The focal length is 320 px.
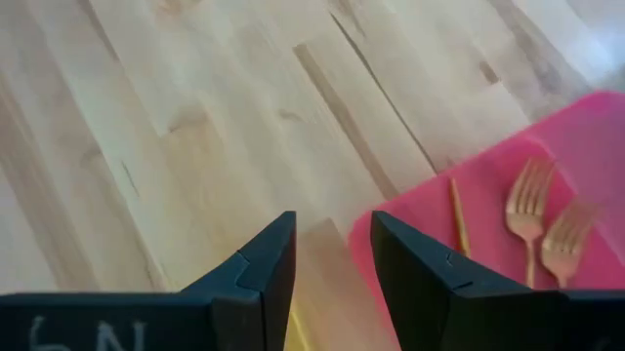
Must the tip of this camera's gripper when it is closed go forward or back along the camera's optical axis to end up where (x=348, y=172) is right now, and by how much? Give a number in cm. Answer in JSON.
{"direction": "forward", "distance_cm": 13.9}

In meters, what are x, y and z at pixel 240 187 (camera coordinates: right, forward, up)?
(-0.055, 0.249, -0.010)

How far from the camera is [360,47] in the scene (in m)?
0.26

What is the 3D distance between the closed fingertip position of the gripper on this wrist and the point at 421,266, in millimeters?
41

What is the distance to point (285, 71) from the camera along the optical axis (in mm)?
263

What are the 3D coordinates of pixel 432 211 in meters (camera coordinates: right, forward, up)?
(0.092, 0.241, -0.028)

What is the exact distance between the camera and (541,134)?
24.8 centimetres

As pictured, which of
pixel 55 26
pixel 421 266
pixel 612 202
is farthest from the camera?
pixel 55 26

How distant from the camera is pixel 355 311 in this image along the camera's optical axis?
0.761 ft

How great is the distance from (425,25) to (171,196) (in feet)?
0.82

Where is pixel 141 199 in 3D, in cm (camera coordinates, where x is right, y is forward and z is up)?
(-13.4, 24.9, -2.0)

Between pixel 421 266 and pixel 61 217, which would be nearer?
pixel 421 266

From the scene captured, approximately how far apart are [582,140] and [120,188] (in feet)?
1.20

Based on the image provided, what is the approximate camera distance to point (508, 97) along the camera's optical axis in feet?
0.83

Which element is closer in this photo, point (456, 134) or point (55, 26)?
point (456, 134)

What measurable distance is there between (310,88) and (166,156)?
5.06 inches

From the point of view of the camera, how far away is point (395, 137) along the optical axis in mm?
251

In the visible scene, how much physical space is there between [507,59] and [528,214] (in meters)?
0.13

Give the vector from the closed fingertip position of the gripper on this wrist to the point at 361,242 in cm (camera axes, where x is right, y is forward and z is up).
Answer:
(2.8, 13.0, -3.3)

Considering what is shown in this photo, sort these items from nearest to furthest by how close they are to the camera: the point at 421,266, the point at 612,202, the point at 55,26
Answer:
the point at 421,266
the point at 612,202
the point at 55,26

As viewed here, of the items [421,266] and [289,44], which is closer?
[421,266]

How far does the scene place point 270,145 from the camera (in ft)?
0.83

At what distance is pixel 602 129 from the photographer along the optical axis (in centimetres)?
24.7

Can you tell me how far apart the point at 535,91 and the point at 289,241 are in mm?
267

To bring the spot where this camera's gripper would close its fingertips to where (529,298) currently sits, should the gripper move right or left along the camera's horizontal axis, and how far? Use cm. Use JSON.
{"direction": "right", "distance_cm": 1.9}

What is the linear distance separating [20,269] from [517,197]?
384 millimetres

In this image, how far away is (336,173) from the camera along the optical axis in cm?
24.8
